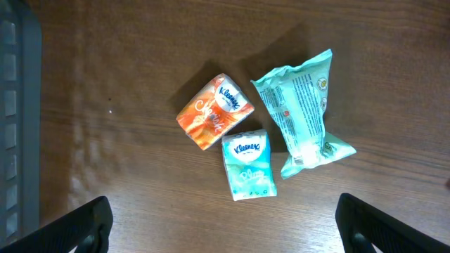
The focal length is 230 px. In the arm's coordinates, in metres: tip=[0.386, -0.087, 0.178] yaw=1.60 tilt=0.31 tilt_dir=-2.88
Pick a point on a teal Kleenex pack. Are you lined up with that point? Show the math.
Teal Kleenex pack: at (246, 146)
Where the gripper would land: (236, 134)
Gap right in the image ~ 0.012 m
Gap up in the image ~ -0.011 m
Image right, in the arm's axes = (cos(yaw), sin(yaw)) = (cos(1.60), sin(1.60)) = (-0.029, 1.000)
Image up, in the arm's axes = (-sin(yaw), cos(yaw)) = (-1.000, -0.029)
Move = gap right * image right + gap up * image up = 0.012 * (-0.029, 1.000) + (-0.011) * (-1.000, -0.029) = (0.011, 0.012) m
Target = tip + move = (0.386, -0.087) + (0.011, 0.012) = (0.397, -0.075) m
Distance to move = sqrt(0.011**2 + 0.012**2) = 0.016 m
Lined up (within 0.02 m)? 0.016 < 0.02, so yes
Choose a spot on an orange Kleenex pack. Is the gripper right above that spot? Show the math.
Orange Kleenex pack: at (219, 106)
Where the gripper would land: (236, 134)
Gap right in the image ~ -0.018 m
Gap up in the image ~ 0.032 m
Image right, in the arm's axes = (cos(yaw), sin(yaw)) = (cos(1.60), sin(1.60)) = (-0.029, 1.000)
Image up, in the arm's axes = (-sin(yaw), cos(yaw)) = (-1.000, -0.029)
Move = gap right * image right + gap up * image up = -0.018 * (-0.029, 1.000) + 0.032 * (-1.000, -0.029) = (-0.031, -0.019) m
Target = tip + move = (0.386, -0.087) + (-0.031, -0.019) = (0.355, -0.106) m
Distance to move = sqrt((-0.031)**2 + (-0.019)**2) = 0.036 m
Lined up (within 0.02 m)? 0.036 >= 0.02, so no
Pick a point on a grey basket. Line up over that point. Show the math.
Grey basket: at (21, 37)
Where the gripper would land: (236, 134)
Gap right in the image ~ -0.244 m
Gap up in the image ~ 0.106 m
Image right, in the arm's axes = (cos(yaw), sin(yaw)) = (cos(1.60), sin(1.60)) = (-0.029, 1.000)
Image up, in the arm's axes = (-sin(yaw), cos(yaw)) = (-1.000, -0.029)
Move = gap right * image right + gap up * image up = -0.244 * (-0.029, 1.000) + 0.106 * (-1.000, -0.029) = (-0.099, -0.247) m
Target = tip + move = (0.386, -0.087) + (-0.099, -0.247) = (0.287, -0.334) m
Distance to move = sqrt((-0.099)**2 + (-0.247)**2) = 0.266 m
Already lined up (within 0.02 m)? 0.266 >= 0.02, so no
